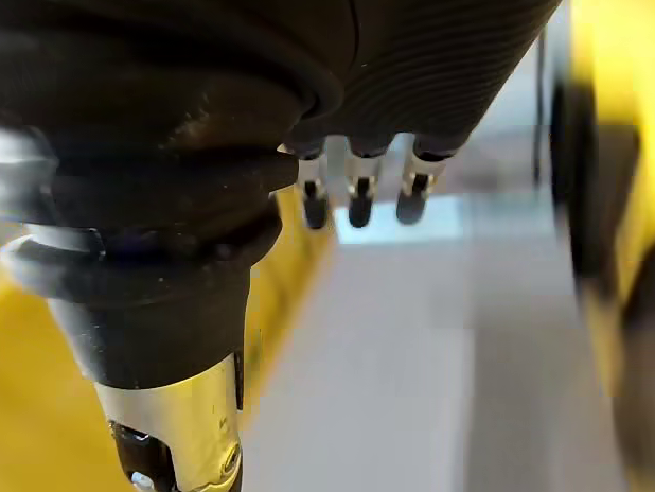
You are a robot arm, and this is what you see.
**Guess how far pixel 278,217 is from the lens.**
7.4 centimetres

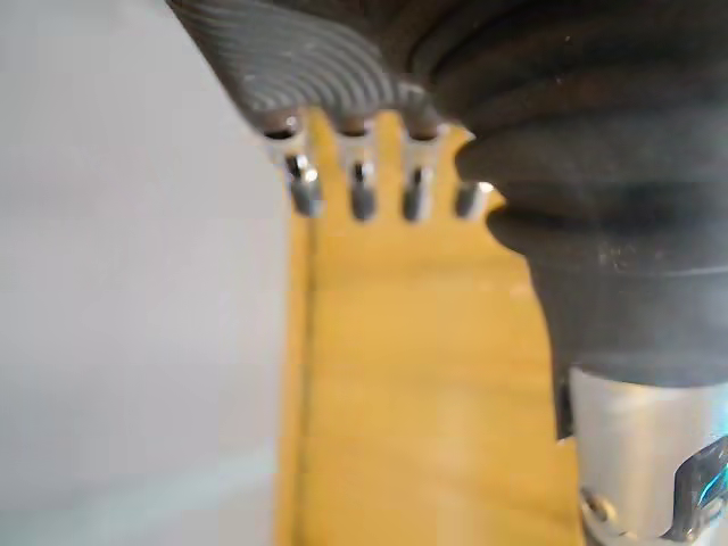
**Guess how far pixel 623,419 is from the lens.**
6.3 centimetres

